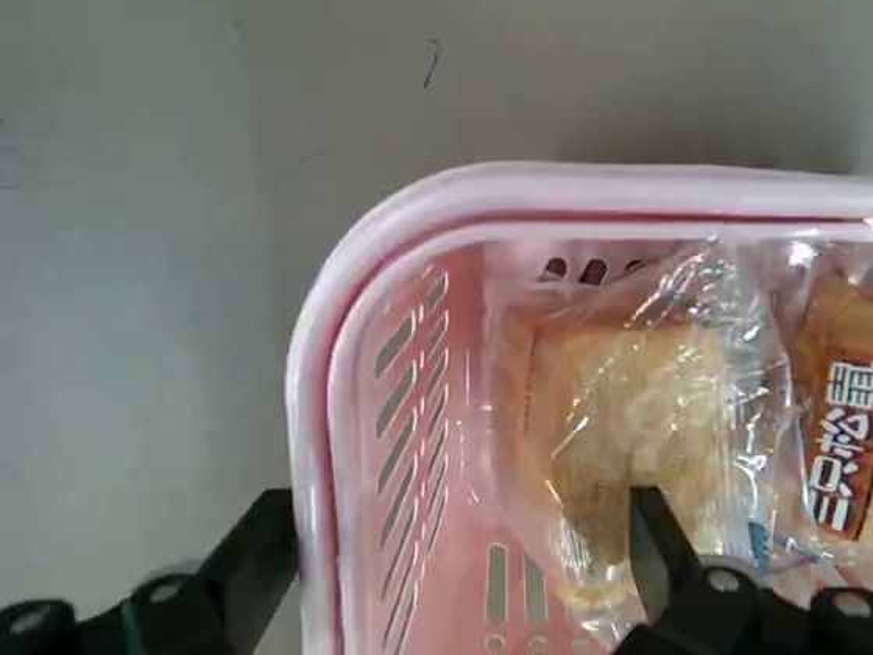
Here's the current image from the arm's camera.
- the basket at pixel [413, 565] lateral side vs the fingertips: left
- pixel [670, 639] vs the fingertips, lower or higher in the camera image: lower
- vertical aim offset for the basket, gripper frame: 54 millimeters down
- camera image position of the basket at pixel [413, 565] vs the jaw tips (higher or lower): lower
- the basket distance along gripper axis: 55 millimeters
